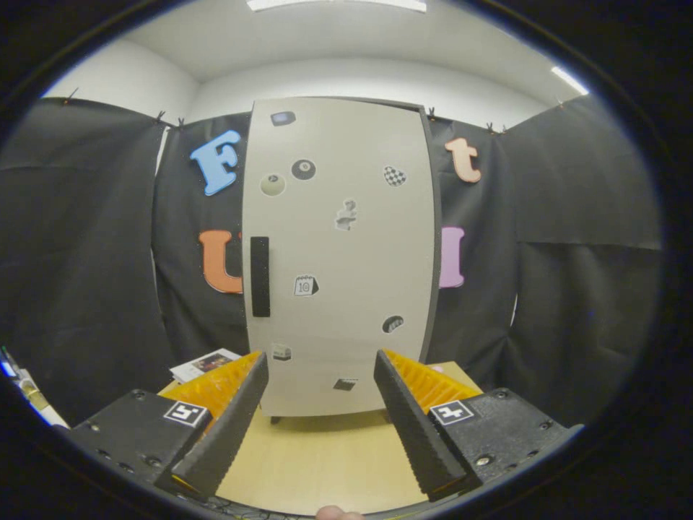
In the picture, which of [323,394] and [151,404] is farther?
[323,394]

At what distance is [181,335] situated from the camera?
0.83 metres

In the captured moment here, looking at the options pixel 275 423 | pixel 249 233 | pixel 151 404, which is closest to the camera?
pixel 151 404

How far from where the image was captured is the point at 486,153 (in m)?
0.89

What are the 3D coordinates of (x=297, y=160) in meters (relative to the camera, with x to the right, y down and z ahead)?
(-0.073, -0.182, 0.340)

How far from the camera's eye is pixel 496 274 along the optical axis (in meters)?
0.91

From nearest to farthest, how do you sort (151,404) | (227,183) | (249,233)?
(151,404) < (249,233) < (227,183)

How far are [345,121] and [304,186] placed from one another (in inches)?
6.40

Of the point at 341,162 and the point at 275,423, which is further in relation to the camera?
the point at 275,423

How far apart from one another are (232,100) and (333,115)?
96.0 cm

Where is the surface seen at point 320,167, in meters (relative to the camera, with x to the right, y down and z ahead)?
(-0.038, -0.168, 0.349)

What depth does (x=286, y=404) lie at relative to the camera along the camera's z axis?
1.245 ft

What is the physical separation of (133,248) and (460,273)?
4.466ft

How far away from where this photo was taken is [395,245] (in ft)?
1.27

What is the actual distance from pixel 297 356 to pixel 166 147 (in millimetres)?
1162

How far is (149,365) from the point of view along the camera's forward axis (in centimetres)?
65.8

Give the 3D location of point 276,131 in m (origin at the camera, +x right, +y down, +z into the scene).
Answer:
(-0.107, -0.249, 0.327)

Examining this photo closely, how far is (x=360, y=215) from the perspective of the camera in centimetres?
37.0

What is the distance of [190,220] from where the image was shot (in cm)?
82.0

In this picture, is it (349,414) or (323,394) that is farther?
(349,414)

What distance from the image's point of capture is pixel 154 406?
5.1 centimetres

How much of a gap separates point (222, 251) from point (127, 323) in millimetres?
550

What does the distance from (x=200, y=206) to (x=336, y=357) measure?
0.86 metres
